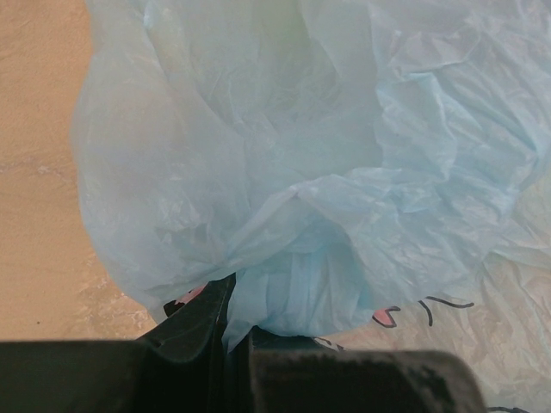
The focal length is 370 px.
Query: Estimate depth: the surface at (x=473, y=298).
Result: 280 millimeters.
Query: Which of these two is further from the camera: the surface at (x=479, y=39), the surface at (x=24, y=243)?
Result: The surface at (x=24, y=243).
Query: The surface at (x=473, y=298) is how far from the surface at (x=67, y=165)?
Result: 318 millimeters.
Query: Depth reading at the surface at (x=467, y=113)?
Result: 217 millimeters.
